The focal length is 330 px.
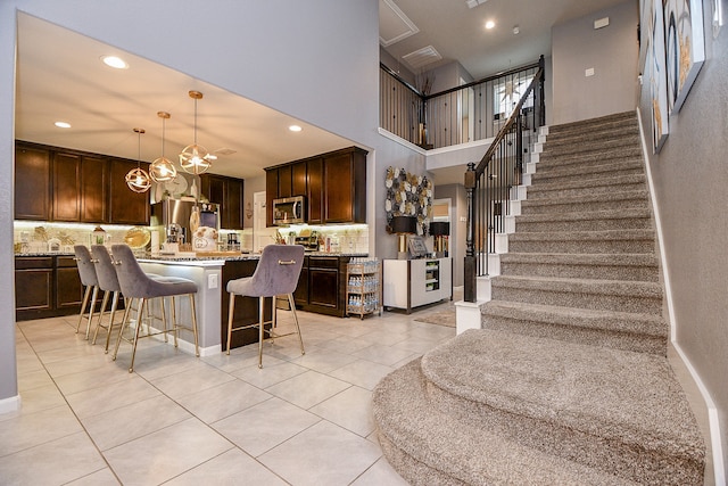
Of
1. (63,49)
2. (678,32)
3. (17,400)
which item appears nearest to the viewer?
(678,32)

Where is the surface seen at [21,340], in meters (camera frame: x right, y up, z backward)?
(-3.75, -1.07, -3.61)

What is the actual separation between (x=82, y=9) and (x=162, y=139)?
8.31ft

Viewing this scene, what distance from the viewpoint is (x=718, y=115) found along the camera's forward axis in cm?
105

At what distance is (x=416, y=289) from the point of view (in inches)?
204

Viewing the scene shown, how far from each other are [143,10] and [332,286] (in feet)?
11.9

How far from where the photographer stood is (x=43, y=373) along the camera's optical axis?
8.67 ft

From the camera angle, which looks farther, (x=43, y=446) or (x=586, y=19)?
(x=586, y=19)

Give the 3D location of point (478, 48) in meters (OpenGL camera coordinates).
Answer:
(2.53, 4.30, -7.30)

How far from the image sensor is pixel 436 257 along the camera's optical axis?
5.97m

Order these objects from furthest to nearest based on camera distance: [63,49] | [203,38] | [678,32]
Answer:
1. [203,38]
2. [63,49]
3. [678,32]

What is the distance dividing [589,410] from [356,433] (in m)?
1.13

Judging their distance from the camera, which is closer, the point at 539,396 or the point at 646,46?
the point at 539,396

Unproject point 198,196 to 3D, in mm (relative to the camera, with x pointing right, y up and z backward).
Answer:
(-3287, 926, -6551)

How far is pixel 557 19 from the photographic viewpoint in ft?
20.7

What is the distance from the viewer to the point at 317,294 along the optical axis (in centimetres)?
510

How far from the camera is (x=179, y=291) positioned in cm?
293

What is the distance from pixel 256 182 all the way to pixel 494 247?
5.48m

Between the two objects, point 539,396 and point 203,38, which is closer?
point 539,396

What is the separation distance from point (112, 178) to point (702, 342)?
7.39 m

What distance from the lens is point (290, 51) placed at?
3.90 metres

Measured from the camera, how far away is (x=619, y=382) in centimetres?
159

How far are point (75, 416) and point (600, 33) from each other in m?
8.72
